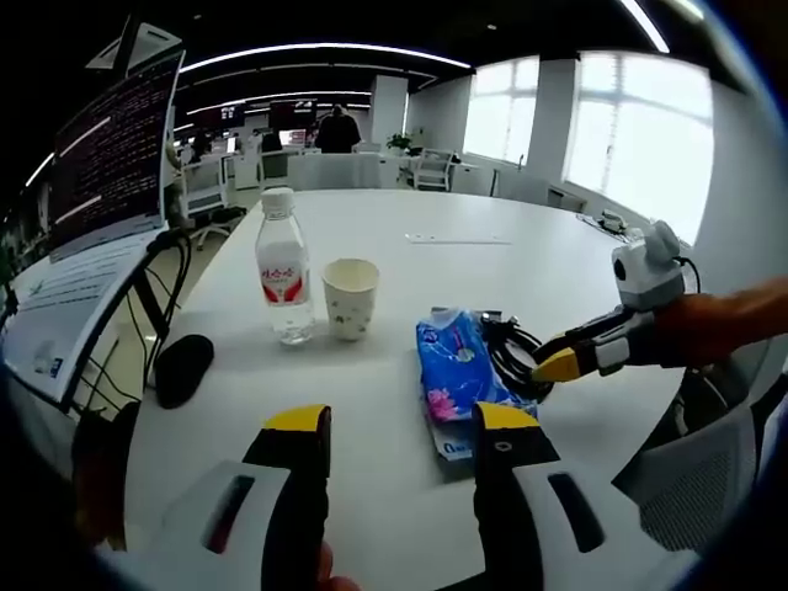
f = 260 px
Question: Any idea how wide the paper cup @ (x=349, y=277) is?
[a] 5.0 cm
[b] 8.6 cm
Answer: a

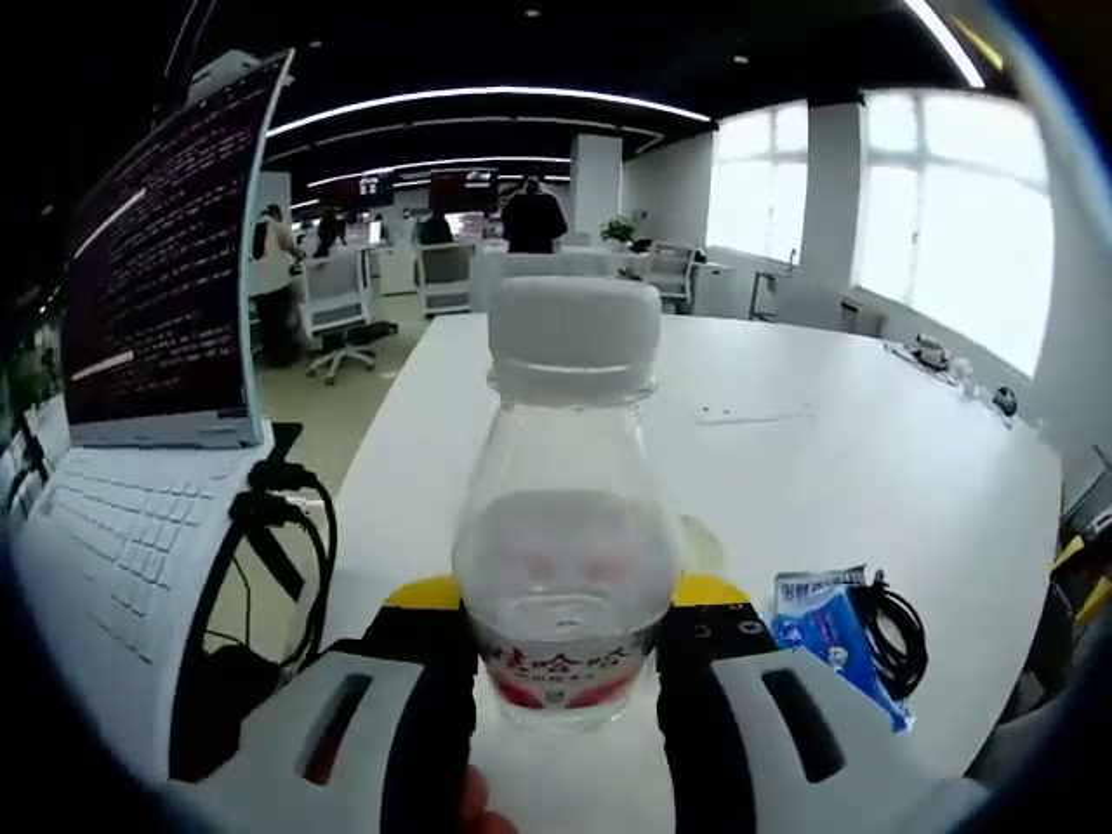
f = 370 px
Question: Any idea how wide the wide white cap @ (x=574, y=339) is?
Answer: 2.0 cm

